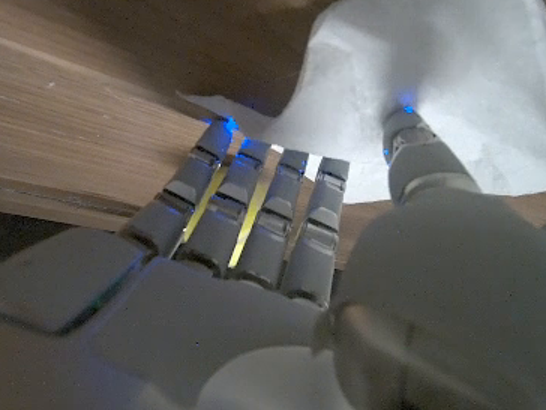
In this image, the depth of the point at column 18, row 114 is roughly 6.4 in.
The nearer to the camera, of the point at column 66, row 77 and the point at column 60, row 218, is the point at column 66, row 77.
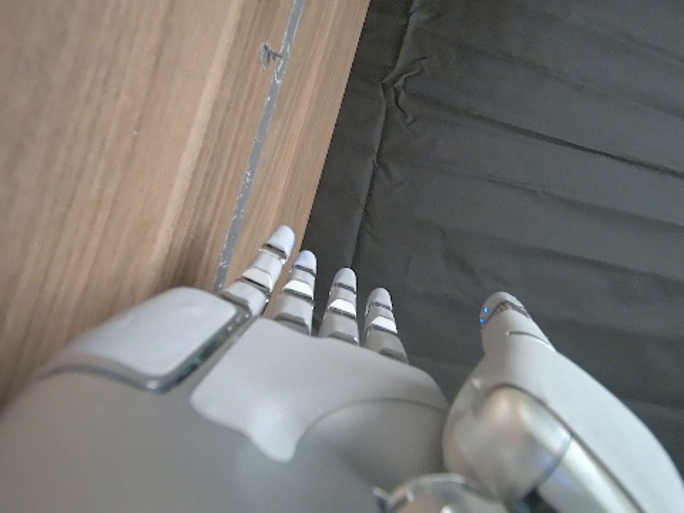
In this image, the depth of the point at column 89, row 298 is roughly 5.6 in.
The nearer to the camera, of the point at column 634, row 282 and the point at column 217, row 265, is the point at column 217, row 265.
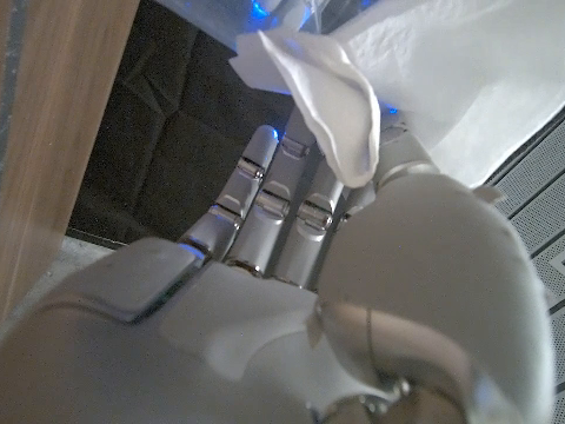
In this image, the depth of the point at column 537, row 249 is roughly 39.8 in.
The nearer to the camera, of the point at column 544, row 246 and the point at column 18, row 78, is the point at column 18, row 78.
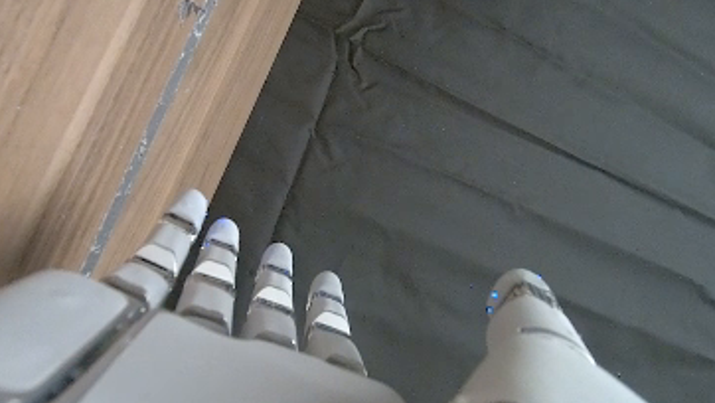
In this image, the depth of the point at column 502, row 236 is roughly 23.1 in.
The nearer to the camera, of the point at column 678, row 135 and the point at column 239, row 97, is the point at column 239, row 97.
